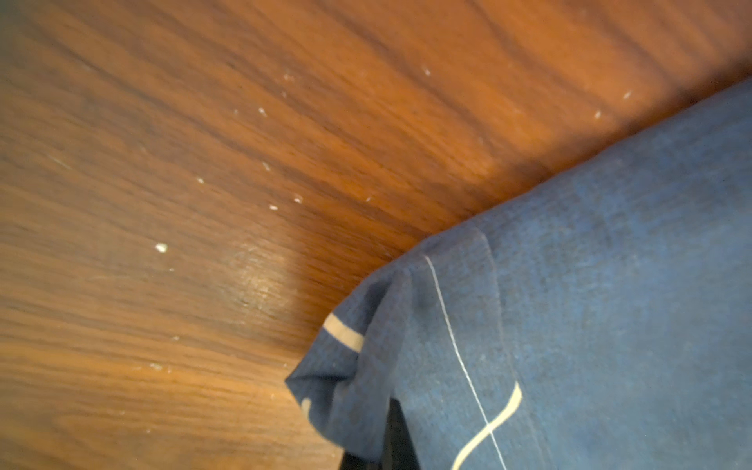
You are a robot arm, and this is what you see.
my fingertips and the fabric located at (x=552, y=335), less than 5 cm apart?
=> no
